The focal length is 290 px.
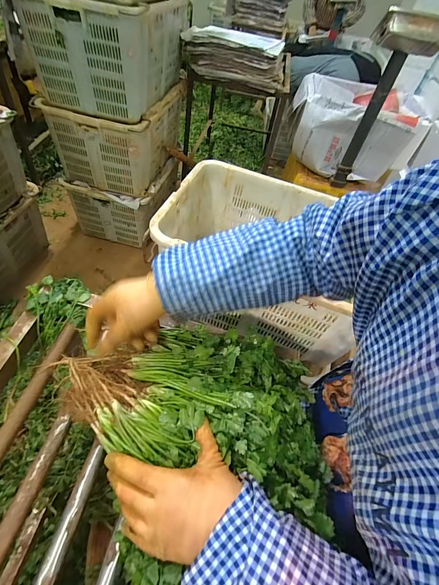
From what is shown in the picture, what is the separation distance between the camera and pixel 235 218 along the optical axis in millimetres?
1146

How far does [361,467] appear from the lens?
26.9 cm

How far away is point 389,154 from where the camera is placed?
4.872 ft

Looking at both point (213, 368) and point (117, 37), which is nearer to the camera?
point (213, 368)

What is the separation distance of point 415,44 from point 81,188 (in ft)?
4.97

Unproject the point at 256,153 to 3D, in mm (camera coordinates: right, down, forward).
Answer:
(332, -1262, 2535)

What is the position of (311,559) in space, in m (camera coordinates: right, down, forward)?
(0.079, 0.227, 0.272)

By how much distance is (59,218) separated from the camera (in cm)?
174.2

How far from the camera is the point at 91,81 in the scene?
1.00 m

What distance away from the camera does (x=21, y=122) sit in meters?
2.09

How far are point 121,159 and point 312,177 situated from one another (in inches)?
40.88

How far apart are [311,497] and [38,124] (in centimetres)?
288.9

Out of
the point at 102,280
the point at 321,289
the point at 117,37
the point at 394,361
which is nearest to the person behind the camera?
the point at 394,361

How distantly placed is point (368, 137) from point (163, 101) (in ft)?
3.35

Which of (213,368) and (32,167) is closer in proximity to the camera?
(213,368)

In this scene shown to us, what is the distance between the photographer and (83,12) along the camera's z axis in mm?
826

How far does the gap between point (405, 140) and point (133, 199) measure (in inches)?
54.73

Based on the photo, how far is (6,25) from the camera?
0.93 metres

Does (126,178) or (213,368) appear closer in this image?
(213,368)

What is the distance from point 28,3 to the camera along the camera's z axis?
841 mm

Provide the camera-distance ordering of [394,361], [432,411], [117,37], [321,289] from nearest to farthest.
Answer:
[432,411] < [394,361] < [321,289] < [117,37]

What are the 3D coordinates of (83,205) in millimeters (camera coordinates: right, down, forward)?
(-715, -460, 1477)

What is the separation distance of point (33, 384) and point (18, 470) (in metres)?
0.81
